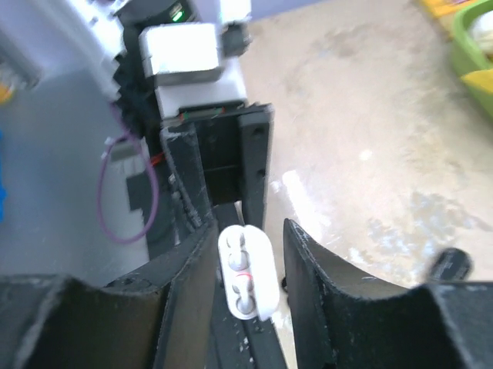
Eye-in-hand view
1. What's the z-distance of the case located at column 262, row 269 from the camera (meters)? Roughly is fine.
About 0.20 m.
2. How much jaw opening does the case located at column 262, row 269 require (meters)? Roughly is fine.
Best guess: 0.04 m.
